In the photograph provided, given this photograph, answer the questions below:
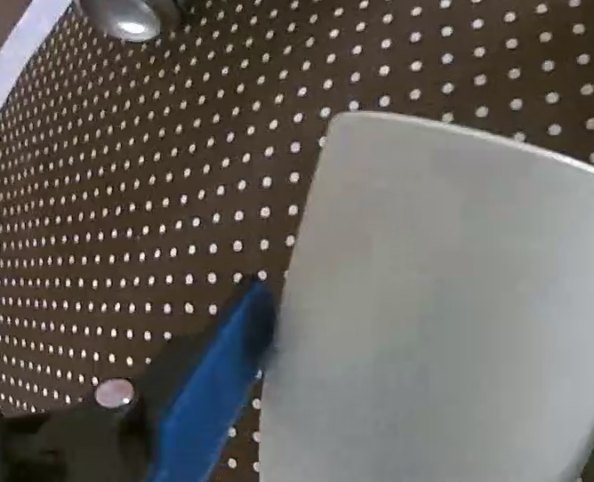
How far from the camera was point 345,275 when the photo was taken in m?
0.096

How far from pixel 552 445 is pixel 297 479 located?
5.0 cm

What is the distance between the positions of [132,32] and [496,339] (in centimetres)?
26.0

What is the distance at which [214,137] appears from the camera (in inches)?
9.39

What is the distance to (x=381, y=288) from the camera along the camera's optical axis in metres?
0.091

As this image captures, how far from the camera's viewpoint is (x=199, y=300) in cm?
22.2

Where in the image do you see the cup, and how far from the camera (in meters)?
(461, 365), 0.086 meters

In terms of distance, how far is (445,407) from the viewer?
8.7cm

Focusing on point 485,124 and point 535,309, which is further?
point 485,124

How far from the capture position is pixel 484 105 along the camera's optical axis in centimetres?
17.0

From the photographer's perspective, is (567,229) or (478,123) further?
(478,123)

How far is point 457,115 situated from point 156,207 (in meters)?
0.144

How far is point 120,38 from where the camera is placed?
314 mm

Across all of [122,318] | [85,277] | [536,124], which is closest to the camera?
[536,124]

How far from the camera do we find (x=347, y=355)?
96mm

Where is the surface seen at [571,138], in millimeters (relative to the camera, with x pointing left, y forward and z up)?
(-83, 151, 30)

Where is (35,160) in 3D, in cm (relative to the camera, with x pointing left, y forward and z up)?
(17.9, 33.7, 4.3)

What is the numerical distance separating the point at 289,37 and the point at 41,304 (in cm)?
20.6
